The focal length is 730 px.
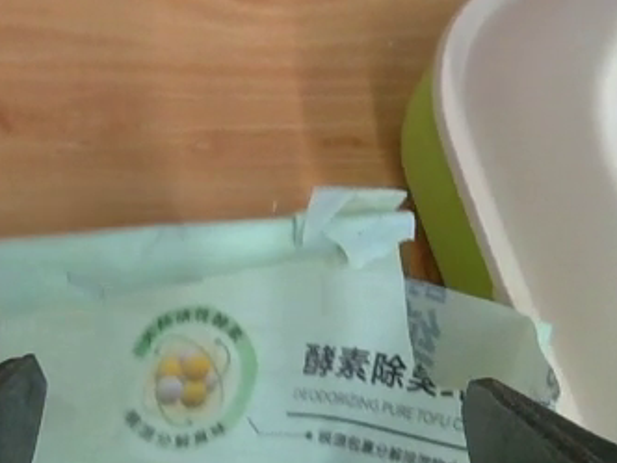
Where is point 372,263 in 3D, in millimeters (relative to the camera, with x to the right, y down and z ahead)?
(21, 11, 250)

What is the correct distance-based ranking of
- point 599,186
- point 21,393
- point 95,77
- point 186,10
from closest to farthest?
1. point 21,393
2. point 599,186
3. point 95,77
4. point 186,10

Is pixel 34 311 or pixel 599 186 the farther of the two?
pixel 599 186

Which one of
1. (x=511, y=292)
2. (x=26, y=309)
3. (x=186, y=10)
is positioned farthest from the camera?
(x=186, y=10)

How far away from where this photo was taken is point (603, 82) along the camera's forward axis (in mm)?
287

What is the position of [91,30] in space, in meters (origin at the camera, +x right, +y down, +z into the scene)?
(-0.108, -0.099, 0.361)

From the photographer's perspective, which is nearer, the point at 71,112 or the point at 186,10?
the point at 71,112

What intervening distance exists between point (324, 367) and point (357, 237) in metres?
0.047

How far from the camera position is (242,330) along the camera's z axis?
236 mm

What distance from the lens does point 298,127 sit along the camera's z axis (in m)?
0.399

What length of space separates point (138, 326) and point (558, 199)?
0.605 ft

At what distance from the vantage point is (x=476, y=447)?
5.42 inches

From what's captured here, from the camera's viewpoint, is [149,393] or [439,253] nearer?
[149,393]

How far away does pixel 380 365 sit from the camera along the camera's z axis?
0.834 feet

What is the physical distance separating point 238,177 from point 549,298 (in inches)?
6.36

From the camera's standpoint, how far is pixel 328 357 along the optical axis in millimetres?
251

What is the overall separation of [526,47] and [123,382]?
0.697ft

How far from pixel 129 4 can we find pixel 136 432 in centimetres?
23.5

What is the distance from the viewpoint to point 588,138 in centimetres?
29.4

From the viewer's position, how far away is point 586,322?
12.48 inches

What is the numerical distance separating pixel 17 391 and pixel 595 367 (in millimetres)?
262

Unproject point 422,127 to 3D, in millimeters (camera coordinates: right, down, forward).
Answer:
(56, -51, 372)

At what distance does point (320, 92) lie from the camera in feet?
1.341
